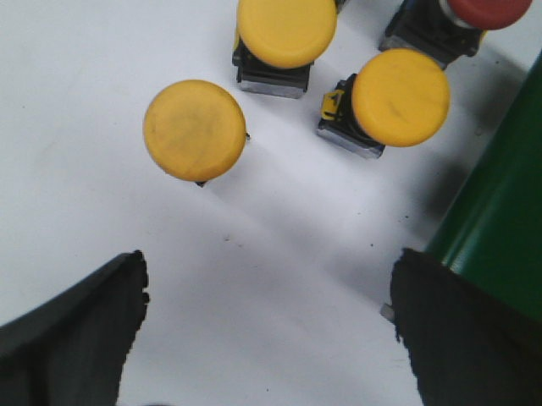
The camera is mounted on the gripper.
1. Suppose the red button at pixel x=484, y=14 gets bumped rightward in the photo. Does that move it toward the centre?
No.
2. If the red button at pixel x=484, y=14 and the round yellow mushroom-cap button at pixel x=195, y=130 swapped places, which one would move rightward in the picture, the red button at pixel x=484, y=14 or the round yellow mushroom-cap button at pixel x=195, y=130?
The round yellow mushroom-cap button.
